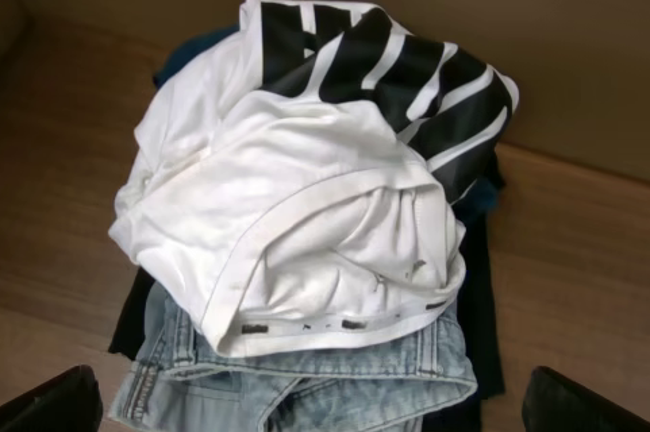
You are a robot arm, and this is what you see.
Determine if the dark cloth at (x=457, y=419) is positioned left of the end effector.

no

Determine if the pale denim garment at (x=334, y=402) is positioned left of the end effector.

no

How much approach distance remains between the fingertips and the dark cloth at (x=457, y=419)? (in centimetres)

15.4

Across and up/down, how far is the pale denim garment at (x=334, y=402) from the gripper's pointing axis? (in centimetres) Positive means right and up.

1.3, -15.1

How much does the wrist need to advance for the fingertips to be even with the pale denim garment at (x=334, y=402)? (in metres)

0.136

